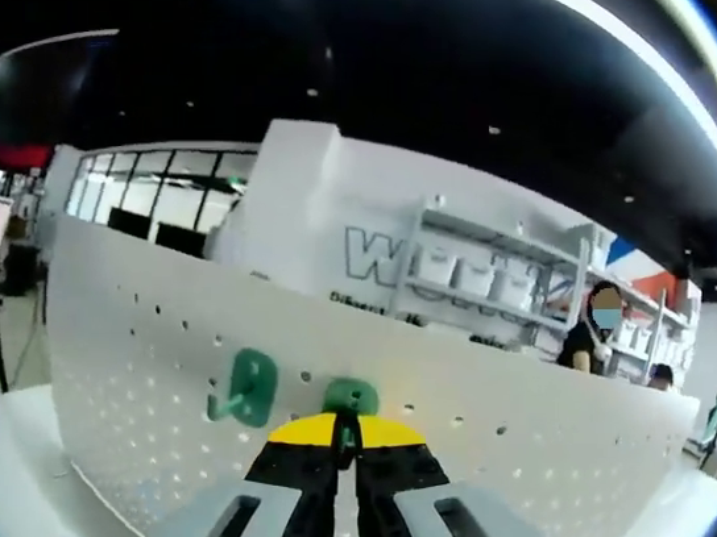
<question>Sanity check: how long is the green hook really?</question>
<answer>about 2.4 centimeters</answer>
<question>Tell me the distance between the camera and the pegboard.</question>
<answer>about 15.3 centimeters</answer>
<question>So how far away from us is the green hook in this picture?</question>
<answer>about 12.1 centimeters</answer>
